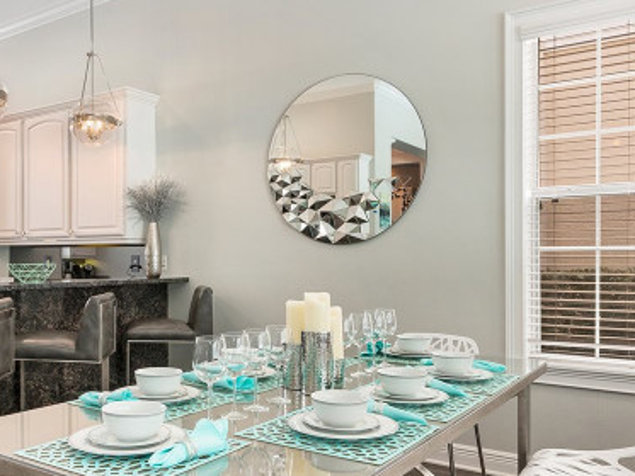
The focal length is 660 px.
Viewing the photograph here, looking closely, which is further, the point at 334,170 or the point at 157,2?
the point at 157,2

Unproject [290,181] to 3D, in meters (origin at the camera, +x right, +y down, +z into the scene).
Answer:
(-0.20, -0.36, 4.31)

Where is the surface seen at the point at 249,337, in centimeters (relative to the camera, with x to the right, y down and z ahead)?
(-21, 30, 196)

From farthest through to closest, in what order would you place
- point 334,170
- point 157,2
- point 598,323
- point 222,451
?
point 157,2 → point 334,170 → point 598,323 → point 222,451

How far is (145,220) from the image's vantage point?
480 centimetres

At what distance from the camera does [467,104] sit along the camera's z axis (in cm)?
380

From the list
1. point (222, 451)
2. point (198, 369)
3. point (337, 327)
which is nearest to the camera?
point (222, 451)

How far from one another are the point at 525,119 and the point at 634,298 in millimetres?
1043

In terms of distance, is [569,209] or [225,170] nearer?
[569,209]

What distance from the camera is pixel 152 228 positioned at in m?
4.69

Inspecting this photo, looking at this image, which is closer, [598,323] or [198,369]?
[198,369]

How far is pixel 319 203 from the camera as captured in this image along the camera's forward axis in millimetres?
4197

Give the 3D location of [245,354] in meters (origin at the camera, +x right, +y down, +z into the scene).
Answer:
(-0.21, 0.33, 1.83)

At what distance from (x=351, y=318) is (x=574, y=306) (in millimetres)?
1564

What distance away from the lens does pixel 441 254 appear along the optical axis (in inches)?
151

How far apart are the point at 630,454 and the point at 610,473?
0.09 metres

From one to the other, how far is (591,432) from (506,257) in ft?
3.16

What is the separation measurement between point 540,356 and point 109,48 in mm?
3910

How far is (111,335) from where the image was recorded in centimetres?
329

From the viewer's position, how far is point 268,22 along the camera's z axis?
14.7 ft

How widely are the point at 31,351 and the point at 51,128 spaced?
2.51 meters

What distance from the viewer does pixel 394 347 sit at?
2.70 metres

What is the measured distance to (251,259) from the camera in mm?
4492
